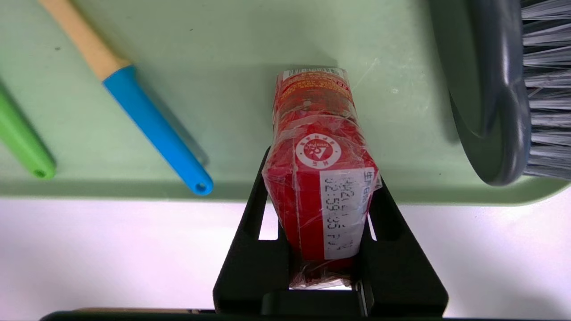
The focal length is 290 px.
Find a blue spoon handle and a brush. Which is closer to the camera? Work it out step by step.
Blue spoon handle: at (156, 129), depth ≈ 15.6 cm
Brush: at (495, 103), depth ≈ 11.5 cm
Compare the depths: 11.5 < 15.6
Closer: brush
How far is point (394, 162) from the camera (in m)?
0.183
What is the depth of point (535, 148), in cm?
12.5
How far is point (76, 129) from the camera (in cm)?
17.0
